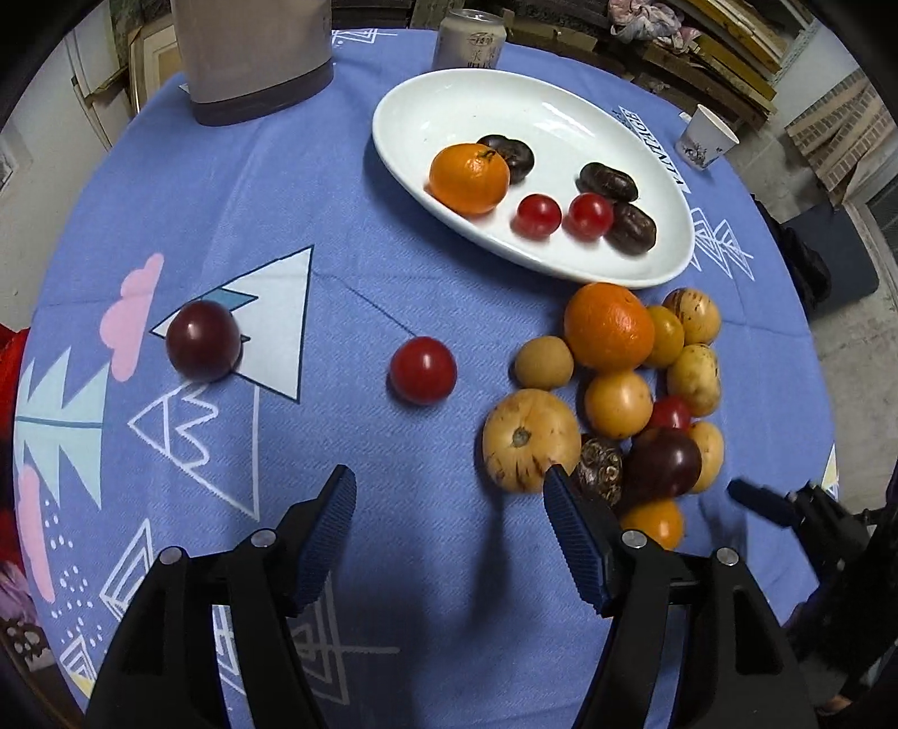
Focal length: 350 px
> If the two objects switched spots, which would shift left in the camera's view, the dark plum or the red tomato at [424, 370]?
The red tomato
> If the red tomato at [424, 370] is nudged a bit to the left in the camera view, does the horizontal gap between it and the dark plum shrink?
Yes
